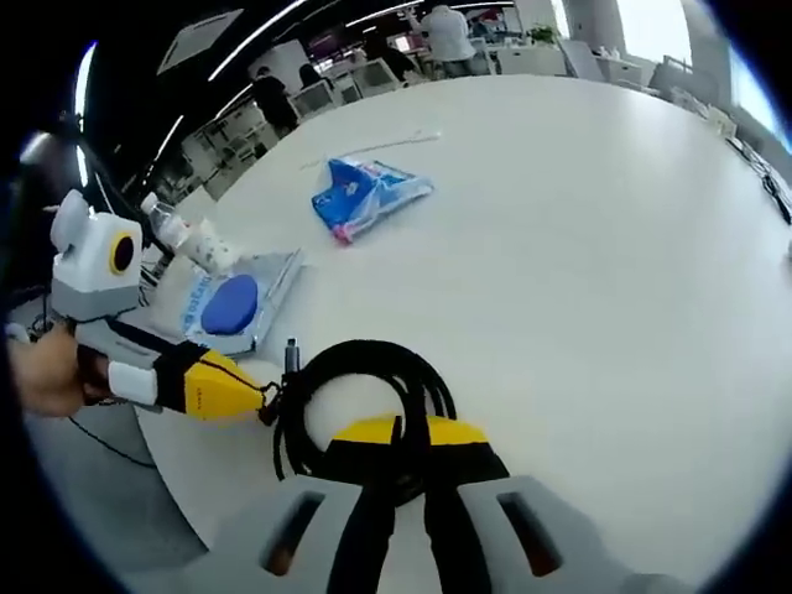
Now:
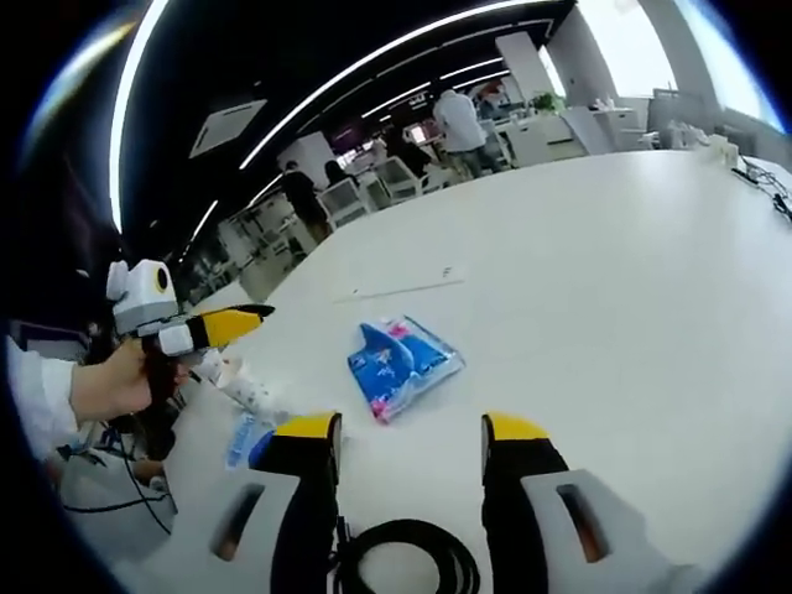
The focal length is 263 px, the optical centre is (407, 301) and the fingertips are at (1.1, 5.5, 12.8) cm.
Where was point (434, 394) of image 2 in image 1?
[400, 216]
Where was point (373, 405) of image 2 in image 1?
[334, 230]
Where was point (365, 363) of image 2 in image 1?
[330, 199]
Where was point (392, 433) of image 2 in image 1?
[354, 253]
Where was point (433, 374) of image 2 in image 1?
[401, 193]
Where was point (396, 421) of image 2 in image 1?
[359, 241]
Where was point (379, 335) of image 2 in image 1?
[347, 168]
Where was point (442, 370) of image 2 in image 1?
[410, 191]
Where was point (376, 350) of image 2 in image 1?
[343, 185]
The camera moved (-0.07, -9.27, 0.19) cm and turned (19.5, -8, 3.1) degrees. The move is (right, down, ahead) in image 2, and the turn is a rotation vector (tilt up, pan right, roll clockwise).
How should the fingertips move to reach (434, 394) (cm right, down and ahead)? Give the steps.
In image 1: (400, 216)
Lens distortion: too large to triangulate
Depth by eye ≈ 25.2 cm
Right of the camera ≈ 2.7 cm
Down from the camera ≈ 9.4 cm
From the fingertips = (right, down, depth) − fingertips = (2.7, 9.4, 25.2) − (1.1, 5.5, 12.8) = (1.6, 3.9, 12.4) cm
If I closed now, would that point be between the fingertips? no
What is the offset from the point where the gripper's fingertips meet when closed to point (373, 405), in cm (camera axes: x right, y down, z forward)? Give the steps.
In image 1: (334, 230)
Lens distortion: too large to triangulate
Depth by eye ≈ 26.4 cm
Right of the camera ≈ -3.7 cm
Down from the camera ≈ 11.1 cm
From the fingertips = (right, down, depth) − fingertips = (-3.7, 11.1, 26.4) − (1.1, 5.5, 12.8) = (-4.8, 5.6, 13.6) cm
If I closed now, would that point be between the fingertips? no
